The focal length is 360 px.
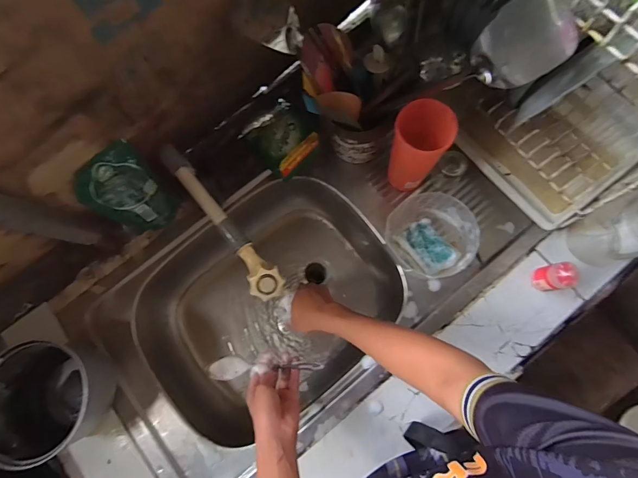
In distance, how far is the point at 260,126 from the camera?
71.1 cm

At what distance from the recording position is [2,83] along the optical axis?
38.3cm

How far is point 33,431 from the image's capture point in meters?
0.61

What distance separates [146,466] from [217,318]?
271 mm

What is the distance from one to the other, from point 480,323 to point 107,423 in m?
0.65

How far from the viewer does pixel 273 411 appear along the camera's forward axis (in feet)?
1.68

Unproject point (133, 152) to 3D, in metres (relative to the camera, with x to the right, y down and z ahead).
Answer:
(-0.294, -0.138, 0.595)

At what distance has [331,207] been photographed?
78.5cm

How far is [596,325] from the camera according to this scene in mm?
882

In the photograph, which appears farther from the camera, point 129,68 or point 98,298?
point 98,298

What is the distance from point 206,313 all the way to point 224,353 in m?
0.09

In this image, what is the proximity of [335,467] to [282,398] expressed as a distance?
0.527 feet

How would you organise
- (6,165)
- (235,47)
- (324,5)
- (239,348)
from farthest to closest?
(239,348), (324,5), (235,47), (6,165)

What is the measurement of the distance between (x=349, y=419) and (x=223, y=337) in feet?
1.02

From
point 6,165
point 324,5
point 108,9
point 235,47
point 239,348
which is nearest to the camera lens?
point 108,9

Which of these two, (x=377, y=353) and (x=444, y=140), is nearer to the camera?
(x=377, y=353)

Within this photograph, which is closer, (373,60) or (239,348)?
(373,60)

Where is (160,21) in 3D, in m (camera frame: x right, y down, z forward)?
(-0.191, -0.265, 0.452)

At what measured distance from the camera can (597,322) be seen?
88.3cm

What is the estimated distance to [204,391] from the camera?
2.391 feet

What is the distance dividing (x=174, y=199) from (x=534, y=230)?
669mm

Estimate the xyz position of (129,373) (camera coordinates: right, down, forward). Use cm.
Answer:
(-33.2, 23.7, 65.6)

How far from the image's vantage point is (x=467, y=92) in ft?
2.05
